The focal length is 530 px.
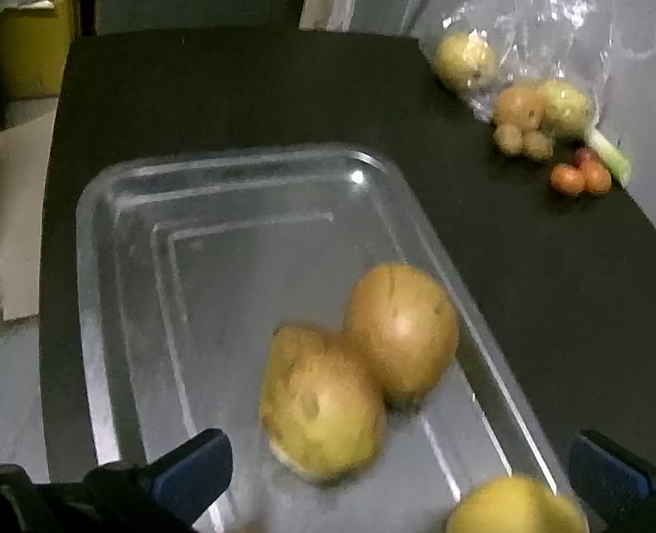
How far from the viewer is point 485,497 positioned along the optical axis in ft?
0.621

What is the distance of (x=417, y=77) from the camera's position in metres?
0.482

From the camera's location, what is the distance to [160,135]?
0.359 meters

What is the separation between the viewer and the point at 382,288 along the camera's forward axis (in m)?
0.244

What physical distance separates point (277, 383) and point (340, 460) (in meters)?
0.040

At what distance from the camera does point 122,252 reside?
28.9cm

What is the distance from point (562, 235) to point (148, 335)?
0.301 m

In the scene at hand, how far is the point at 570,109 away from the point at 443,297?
296 mm

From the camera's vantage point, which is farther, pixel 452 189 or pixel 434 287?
pixel 452 189

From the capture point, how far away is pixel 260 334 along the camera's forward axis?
0.273 metres

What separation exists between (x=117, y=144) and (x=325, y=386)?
9.66 inches

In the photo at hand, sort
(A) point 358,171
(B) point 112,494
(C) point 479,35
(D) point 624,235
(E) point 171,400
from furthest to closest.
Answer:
(C) point 479,35, (D) point 624,235, (A) point 358,171, (E) point 171,400, (B) point 112,494

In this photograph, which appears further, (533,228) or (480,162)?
(480,162)

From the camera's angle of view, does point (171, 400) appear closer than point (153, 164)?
Yes

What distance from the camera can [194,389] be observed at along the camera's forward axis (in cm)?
24.7

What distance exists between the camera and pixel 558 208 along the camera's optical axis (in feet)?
1.301

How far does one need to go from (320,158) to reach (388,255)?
83 mm

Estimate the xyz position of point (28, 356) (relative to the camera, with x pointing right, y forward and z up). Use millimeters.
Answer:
(-656, 1002, -179)

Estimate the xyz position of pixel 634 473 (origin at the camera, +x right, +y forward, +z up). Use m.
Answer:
(0.069, 0.099, -0.047)

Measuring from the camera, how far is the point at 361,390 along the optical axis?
207 millimetres

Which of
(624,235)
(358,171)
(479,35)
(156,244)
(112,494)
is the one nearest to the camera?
(112,494)

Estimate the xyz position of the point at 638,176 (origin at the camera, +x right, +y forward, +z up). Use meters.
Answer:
(0.288, 0.431, 0.090)

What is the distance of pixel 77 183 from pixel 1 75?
4.907 feet
